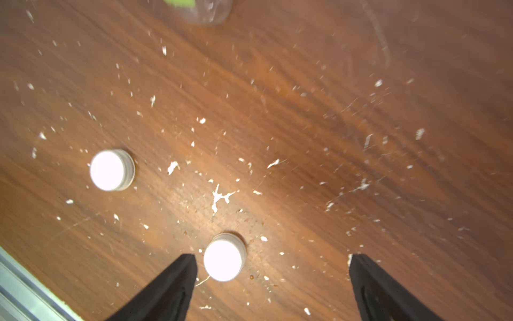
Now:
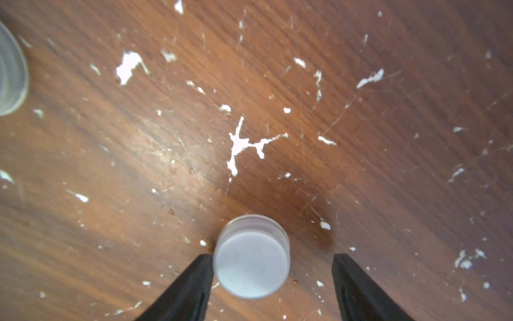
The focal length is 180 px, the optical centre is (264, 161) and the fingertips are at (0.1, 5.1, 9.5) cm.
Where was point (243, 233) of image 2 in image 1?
[216, 241]
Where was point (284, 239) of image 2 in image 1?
[240, 245]
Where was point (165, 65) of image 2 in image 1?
[186, 165]
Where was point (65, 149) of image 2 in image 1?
[142, 203]
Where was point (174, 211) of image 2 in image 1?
[187, 232]
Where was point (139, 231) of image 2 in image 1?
[169, 244]
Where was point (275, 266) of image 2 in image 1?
[234, 261]
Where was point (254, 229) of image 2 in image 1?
[223, 239]
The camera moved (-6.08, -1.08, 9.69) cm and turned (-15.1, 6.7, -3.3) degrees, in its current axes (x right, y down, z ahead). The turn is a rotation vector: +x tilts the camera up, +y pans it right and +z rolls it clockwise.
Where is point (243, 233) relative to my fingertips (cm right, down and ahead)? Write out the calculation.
Match in image 1: (216, 241)
Lens distortion: small
Without the rotation = (216, 241) rotated by (15.1, -6.7, 3.3) degrees = (194, 188)
Shift in x = 194 - 243 = -49 px
Pixels from centre = 194 - 264 = -70 px
Depth = (focal length × move right - pixels from centre × move ahead) / shift = (180 × (-6.08) - (-70) × 9.69) / (-49) = (-1094.4 - (-678.3)) / (-49) = -416.1 / (-49) = 8.5 cm
Right of the camera ≈ -1.0 cm
Down from the camera ≈ 3.1 cm
From the fingertips = (right, down, depth) - fingertips = (-1.0, 3.1, 8.5) - (0.1, 5.1, 9.5) = (-1.1, -2.0, -1.0) cm
Between the fingers? no
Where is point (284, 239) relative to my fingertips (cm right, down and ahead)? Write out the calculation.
Match in image 1: (240, 245)
Lens distortion: small
Without the rotation = (240, 245) rotated by (15.1, -6.7, 3.3) degrees = (218, 192)
Shift in x = 218 - 284 = -66 px
Pixels from centre = 218 - 264 = -46 px
Depth = (focal length × move right - pixels from centre × move ahead) / shift = (180 × (-6.08) - (-46) × 9.69) / (-66) = (-1094.4 - (-445.74)) / (-66) = -648.66 / (-66) = 9.8 cm
Right of the camera ≈ 1.0 cm
Down from the camera ≈ 3.9 cm
From the fingertips = (right, down, depth) - fingertips = (1.0, 3.9, 9.8) - (0.1, 5.1, 9.5) = (0.9, -1.2, 0.3) cm
Between the fingers? maybe
